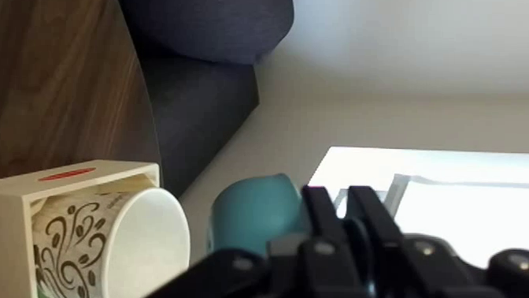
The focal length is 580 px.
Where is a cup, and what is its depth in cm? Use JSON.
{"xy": [110, 236], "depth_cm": 31.5}
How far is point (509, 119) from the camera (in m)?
1.539
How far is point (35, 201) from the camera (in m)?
0.346
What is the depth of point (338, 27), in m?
1.696
